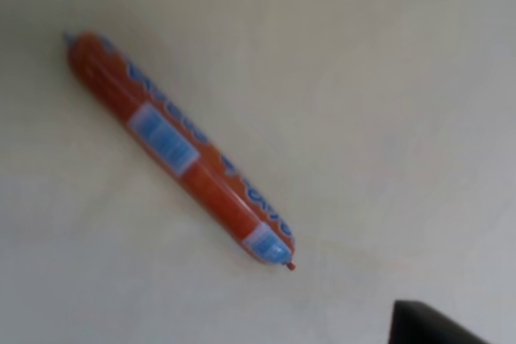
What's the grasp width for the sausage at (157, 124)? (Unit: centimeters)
3.0 centimeters.
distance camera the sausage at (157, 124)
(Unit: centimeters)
29.5 centimeters.
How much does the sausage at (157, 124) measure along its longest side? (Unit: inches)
7.0 inches.
